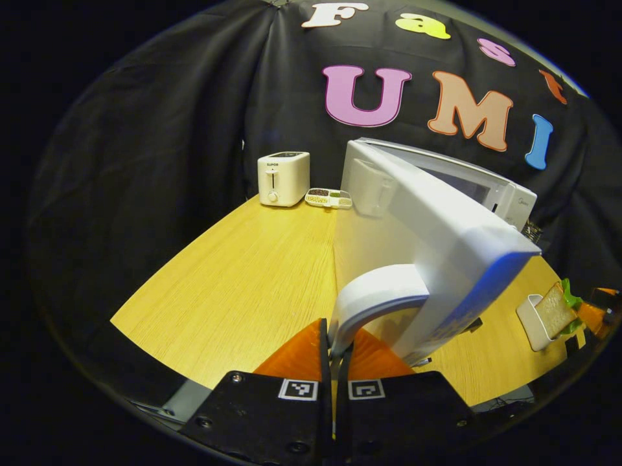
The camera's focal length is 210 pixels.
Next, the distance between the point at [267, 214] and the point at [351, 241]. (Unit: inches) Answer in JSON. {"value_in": 13.5}
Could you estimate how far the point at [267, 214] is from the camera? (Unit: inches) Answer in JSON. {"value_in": 21.3}
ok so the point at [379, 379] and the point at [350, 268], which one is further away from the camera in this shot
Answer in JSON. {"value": "point at [350, 268]"}
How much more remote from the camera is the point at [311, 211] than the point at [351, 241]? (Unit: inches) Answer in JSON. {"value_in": 12.6}
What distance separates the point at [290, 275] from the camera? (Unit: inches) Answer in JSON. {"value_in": 13.1}
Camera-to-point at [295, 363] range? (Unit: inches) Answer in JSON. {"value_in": 3.3}
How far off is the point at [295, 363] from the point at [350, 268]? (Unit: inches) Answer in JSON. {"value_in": 6.6}
